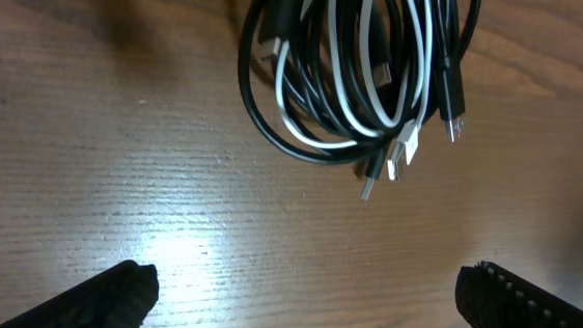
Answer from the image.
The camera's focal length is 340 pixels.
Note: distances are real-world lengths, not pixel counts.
As the crow flies, the spot at pixel <179, 124> to the spot at pixel <362, 323> is 19 centimeters.
Depth-wise, of the spot at pixel <547, 185> and the spot at pixel <297, 205>, the nearer is the spot at pixel <297, 205>.
Taking depth into account, the spot at pixel <119, 69> and the spot at pixel <207, 283> are 12 centimeters apart.
From the viewpoint of this photo, the spot at pixel <362, 323> is 25 centimeters away.
The camera depth at the spot at pixel <119, 69> is 15 centimeters.
Judging by eye, the spot at pixel <207, 283> is 20 centimeters from the camera.
